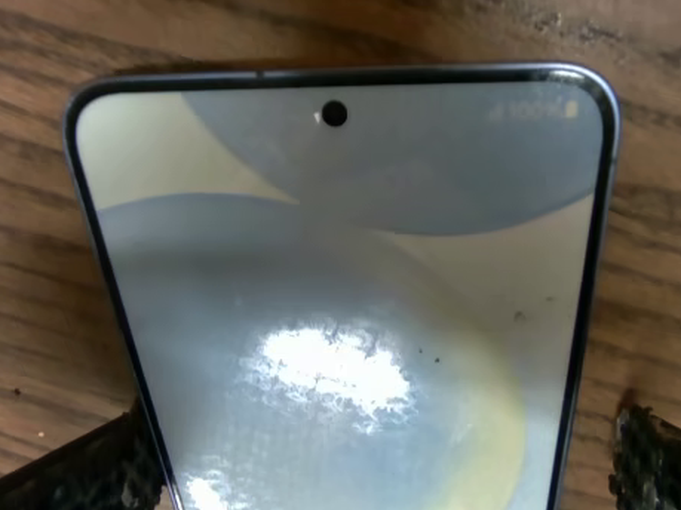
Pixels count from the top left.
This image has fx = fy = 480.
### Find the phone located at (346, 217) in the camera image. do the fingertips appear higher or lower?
lower

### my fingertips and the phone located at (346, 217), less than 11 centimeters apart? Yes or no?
yes

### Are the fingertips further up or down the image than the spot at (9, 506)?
up

